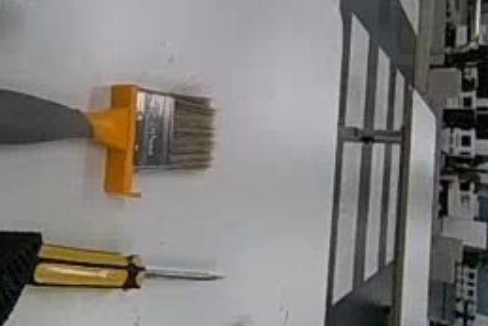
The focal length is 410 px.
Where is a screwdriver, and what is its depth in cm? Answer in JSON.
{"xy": [70, 268], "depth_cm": 19.6}
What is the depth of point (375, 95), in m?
3.847
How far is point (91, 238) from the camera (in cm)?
22.9
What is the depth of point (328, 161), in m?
0.548
